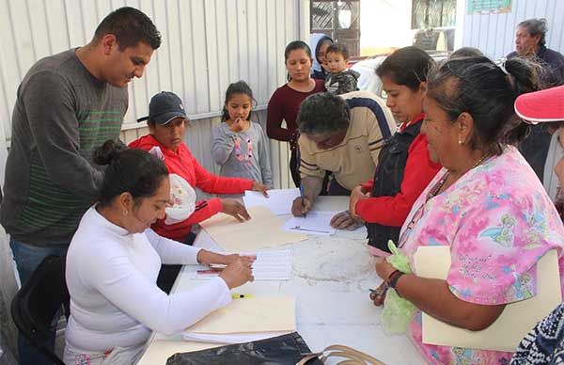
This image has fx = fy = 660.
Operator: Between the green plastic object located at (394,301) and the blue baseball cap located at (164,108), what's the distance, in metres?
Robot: 1.358
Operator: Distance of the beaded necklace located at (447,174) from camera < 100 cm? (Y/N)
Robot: N.
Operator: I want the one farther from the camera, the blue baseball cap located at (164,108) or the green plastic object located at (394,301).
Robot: blue baseball cap
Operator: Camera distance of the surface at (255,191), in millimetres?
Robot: 2887
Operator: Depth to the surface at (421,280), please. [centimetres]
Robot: 152.2
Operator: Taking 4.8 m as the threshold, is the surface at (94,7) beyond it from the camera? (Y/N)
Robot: N.
